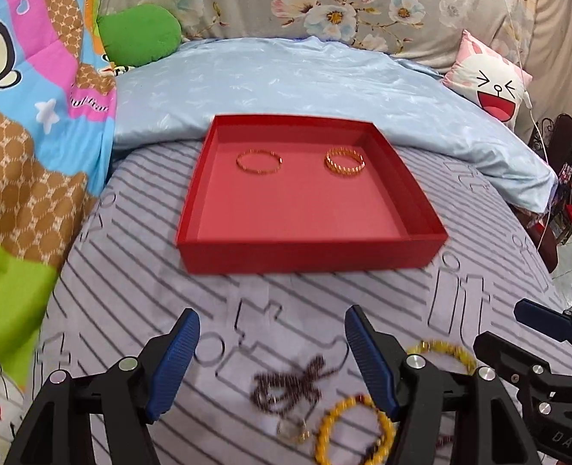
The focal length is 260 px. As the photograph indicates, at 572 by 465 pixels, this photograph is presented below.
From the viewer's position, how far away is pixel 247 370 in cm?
17.6

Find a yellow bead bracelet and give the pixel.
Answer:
(352,436)

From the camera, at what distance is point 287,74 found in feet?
1.827

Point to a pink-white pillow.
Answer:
(489,86)

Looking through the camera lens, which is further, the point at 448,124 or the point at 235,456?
the point at 448,124

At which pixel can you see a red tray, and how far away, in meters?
(313, 253), 0.213 meters

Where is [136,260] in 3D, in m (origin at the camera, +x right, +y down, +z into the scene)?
(-0.148, 0.027, 0.231)

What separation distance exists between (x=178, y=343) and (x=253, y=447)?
12.0cm

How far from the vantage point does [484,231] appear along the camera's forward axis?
301mm

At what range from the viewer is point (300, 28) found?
859 millimetres

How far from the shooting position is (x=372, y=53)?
87.9 centimetres

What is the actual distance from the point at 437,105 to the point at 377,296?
2.127ft

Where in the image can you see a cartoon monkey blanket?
[4,142]

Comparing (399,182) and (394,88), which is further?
(394,88)

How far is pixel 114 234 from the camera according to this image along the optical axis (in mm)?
248

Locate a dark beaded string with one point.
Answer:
[292, 384]

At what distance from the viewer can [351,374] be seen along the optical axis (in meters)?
0.179

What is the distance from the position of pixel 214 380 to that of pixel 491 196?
50.5 cm

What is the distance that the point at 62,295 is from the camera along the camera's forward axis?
0.622 feet

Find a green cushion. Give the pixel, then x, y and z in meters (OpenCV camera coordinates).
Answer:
[137, 34], at (-0.486, -0.679, 0.599)

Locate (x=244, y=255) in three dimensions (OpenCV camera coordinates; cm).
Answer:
(-3.3, 1.8, 20.8)

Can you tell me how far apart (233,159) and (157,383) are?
1.075 feet
